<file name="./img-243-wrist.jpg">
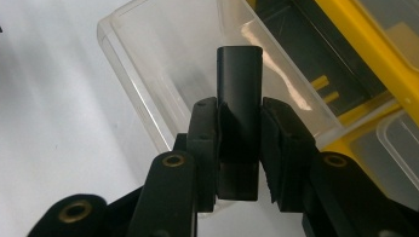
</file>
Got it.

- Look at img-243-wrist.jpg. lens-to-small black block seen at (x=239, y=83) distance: 91 mm
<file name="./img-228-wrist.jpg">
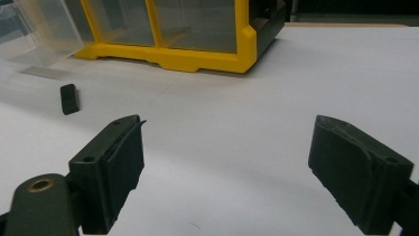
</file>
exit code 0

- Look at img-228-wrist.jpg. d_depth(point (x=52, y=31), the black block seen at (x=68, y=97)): 45 mm
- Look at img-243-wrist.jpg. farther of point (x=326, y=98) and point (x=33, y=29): Point (x=33, y=29)
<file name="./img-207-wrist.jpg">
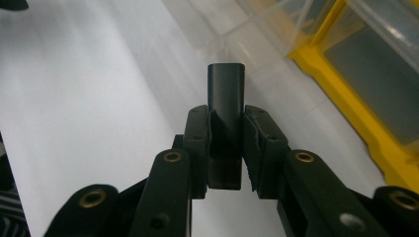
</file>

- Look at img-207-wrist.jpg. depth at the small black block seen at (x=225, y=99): 91 mm
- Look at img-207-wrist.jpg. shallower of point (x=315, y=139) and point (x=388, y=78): Point (x=388, y=78)
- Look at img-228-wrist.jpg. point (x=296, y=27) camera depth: 419 mm
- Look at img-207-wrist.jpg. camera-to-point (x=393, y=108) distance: 155 mm
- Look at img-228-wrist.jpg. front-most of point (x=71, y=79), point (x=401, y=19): Point (x=71, y=79)
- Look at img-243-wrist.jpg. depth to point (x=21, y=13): 268 mm
